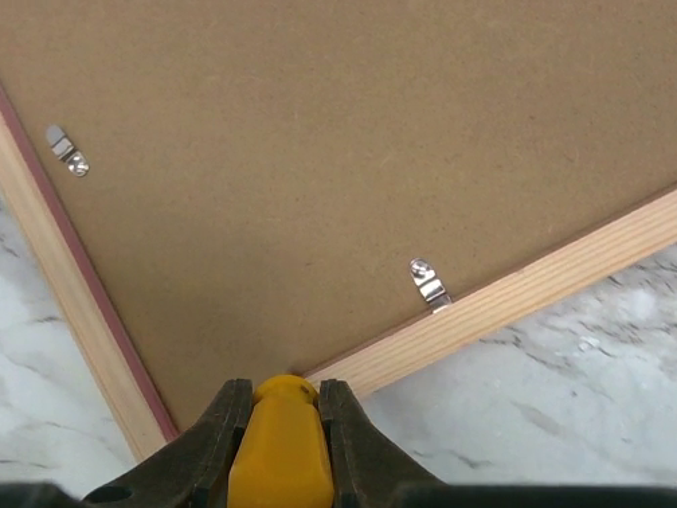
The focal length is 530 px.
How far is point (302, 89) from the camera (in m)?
0.193
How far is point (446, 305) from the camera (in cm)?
19.1
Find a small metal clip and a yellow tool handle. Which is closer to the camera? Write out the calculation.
Small metal clip: pixel (62, 147), depth ≈ 20.9 cm
Yellow tool handle: pixel (280, 477), depth ≈ 8.3 cm
Depths: 8.3 < 20.9
Closer: yellow tool handle
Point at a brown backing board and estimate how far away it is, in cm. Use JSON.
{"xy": [521, 137], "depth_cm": 18.3}
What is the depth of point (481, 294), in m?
0.189
